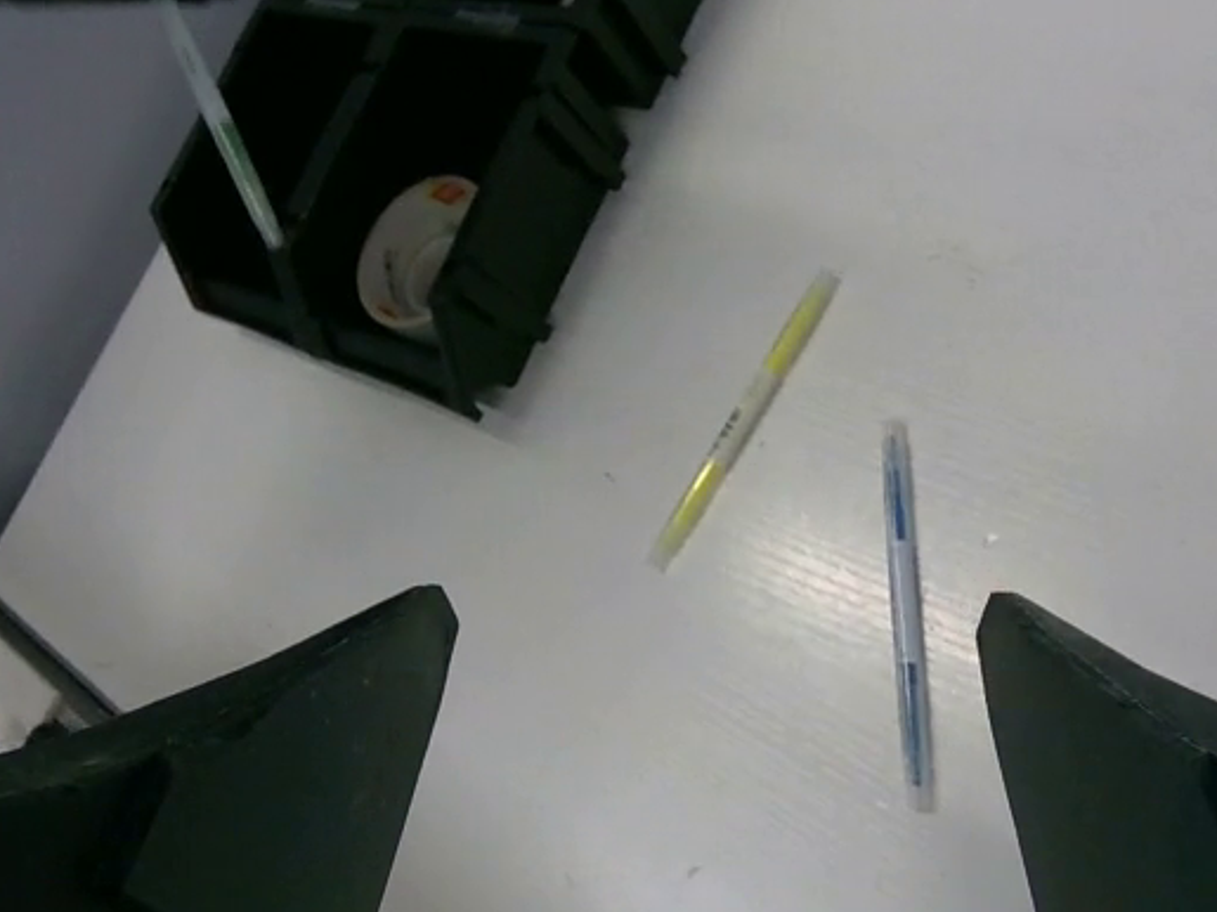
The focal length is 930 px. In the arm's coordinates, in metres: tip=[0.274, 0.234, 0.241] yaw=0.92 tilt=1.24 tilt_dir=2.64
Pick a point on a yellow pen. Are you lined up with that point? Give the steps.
Yellow pen: at (802, 324)
Spot straight below the gripper: (980, 730)
Offset right in the image ≈ -0.063 m
Offset up in the image ≈ 0.177 m
Image right, in the arm's axes = (cos(yaw), sin(yaw)) = (cos(0.92), sin(0.92)) = (0.606, 0.796)
Image up, in the arm's axes = (-sin(yaw), cos(yaw)) = (-0.796, 0.606)
Move = offset right × image right + offset up × image up = -0.063 × (0.606, 0.796) + 0.177 × (-0.796, 0.606) = (-0.179, 0.057) m
New position = tip + move = (0.274, 0.234) + (-0.179, 0.057) = (0.095, 0.291) m
Distance to move = √((-0.179)² + 0.057²) = 0.188 m
Lined up (within 0.02 m)? 0.188 ≥ 0.02, so no
